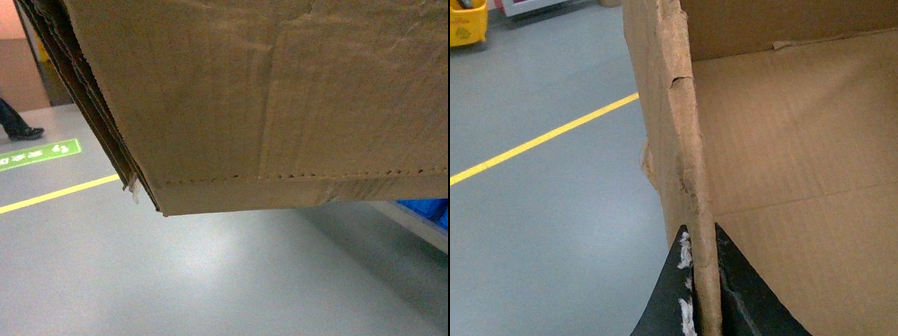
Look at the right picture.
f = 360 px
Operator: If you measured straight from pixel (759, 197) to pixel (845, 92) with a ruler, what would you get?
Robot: About 13.5 cm apart.
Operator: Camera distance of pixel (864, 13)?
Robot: Somewhere near 32.4 cm.
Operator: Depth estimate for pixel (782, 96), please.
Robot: 32.4 cm from the camera.
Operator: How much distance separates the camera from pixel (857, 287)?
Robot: 25.2 cm.
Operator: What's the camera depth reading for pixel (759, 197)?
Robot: About 28.1 cm.
